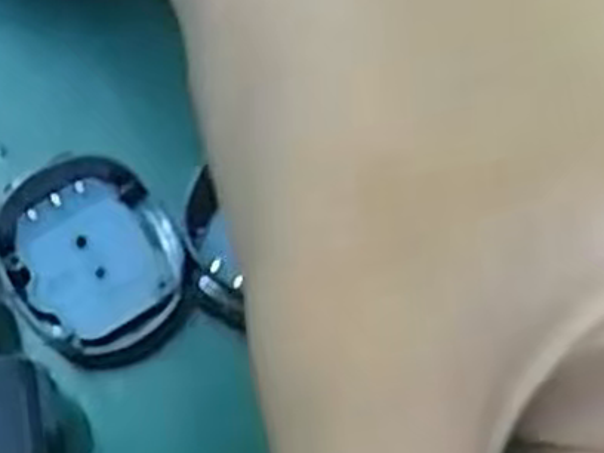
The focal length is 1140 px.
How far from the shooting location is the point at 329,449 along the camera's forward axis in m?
0.093

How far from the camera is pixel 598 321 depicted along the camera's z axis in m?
0.101

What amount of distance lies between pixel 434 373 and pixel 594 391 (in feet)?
0.134

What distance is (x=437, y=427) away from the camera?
0.093 metres

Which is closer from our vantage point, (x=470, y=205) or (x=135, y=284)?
(x=470, y=205)

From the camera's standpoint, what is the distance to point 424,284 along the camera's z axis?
0.095 meters

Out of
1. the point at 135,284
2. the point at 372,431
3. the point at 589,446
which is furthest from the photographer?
the point at 135,284

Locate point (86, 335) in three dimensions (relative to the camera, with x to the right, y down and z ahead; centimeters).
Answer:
(-3.1, 1.6, 16.2)

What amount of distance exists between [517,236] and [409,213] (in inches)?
0.39

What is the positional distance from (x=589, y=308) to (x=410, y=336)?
0.057ft

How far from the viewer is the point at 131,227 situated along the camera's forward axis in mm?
166

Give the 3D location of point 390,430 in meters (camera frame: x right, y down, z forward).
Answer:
(0.007, 0.016, 0.092)

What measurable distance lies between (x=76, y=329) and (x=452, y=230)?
3.13 inches

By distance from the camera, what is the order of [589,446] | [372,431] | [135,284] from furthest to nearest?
[135,284], [589,446], [372,431]

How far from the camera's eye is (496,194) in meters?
0.099

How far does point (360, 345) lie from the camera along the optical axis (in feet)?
0.308

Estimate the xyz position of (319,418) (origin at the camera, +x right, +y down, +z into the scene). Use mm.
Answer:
(1, 16, 93)

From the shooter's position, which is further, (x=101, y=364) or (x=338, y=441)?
(x=101, y=364)

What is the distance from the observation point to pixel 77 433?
165 mm

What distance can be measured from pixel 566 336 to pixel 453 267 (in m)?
0.013

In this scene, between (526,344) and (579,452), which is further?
(579,452)

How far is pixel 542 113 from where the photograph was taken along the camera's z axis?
0.331 ft
